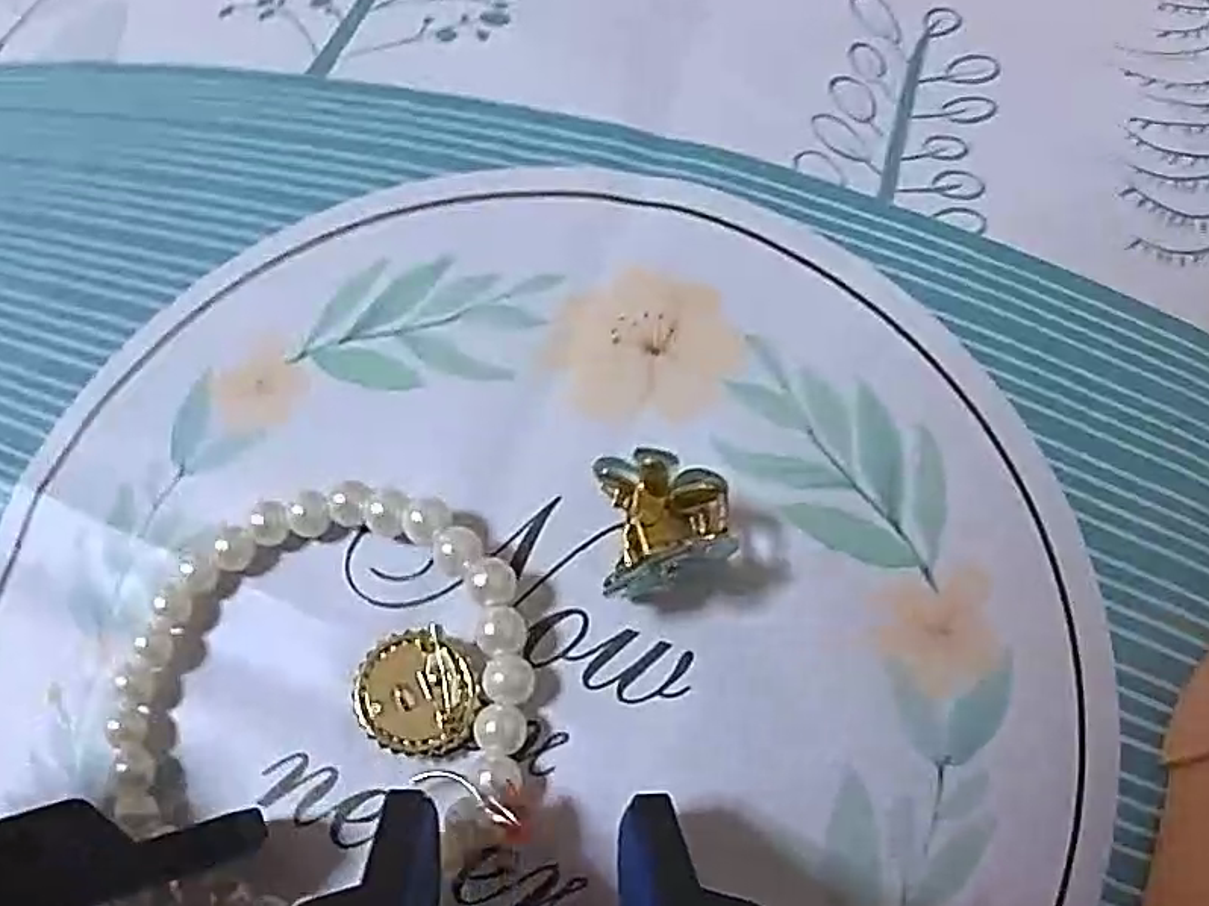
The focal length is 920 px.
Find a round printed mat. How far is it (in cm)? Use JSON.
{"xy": [1014, 773], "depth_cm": 13.8}
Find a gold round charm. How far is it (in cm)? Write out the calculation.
Pixel: (415, 697)
Opposite edges: (352, 692), (482, 692)
Apparent size = 482 - 352 = 130 px
True size ≈ 2.3 cm
Distance = focal length * true size / apparent size = 920 * 2.3 / 130 = 16.3 cm
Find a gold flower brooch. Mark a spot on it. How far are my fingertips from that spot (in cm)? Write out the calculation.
Where the fingertips would meet: pixel (522, 839), depth ≈ 12.9 cm
Gold flower brooch: pixel (665, 523), depth ≈ 14.6 cm
Forward = object depth - fingertip depth = 14.6 - 12.9 = 1.7 cm
Right of the fingertips ≈ 2.3 cm
Down from the fingertips ≈ -4.6 cm
Straight-line distance = sqrt(forward^2 + right^2 + down^2) = sqrt(1.7^2 + 2.3^2 + (-4.6)^2) = 5.4 cm
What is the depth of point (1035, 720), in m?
0.140
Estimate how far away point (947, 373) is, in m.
0.158
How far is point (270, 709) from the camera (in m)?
0.158
